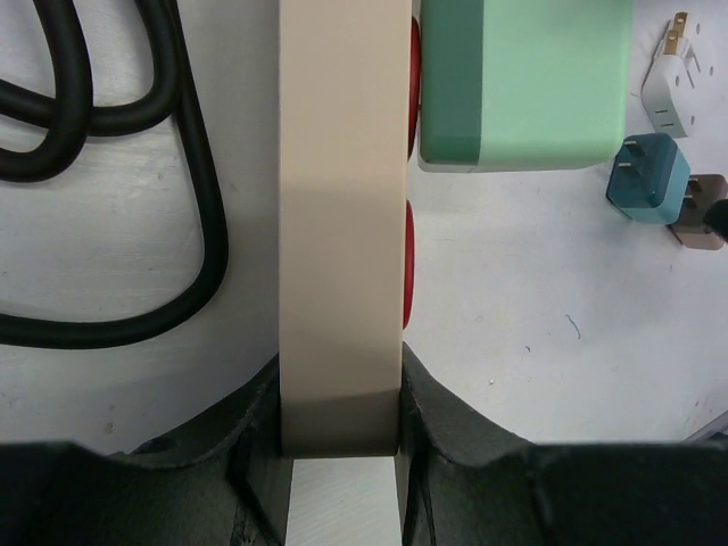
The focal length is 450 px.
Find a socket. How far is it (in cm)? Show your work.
Pixel: (341, 205)
Endpoints: (279, 229), (404, 229)
Size in pixels = 404 - 279 = 125 px
Actual size: about 2.6 cm
Distance from the camera = focal length * actual size / size in pixels = 450 * 2.6 / 125 = 9.4 cm
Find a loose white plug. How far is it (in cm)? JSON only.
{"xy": [679, 74], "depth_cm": 26.1}
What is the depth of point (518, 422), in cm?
23.6
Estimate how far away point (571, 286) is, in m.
0.248
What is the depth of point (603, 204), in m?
0.257
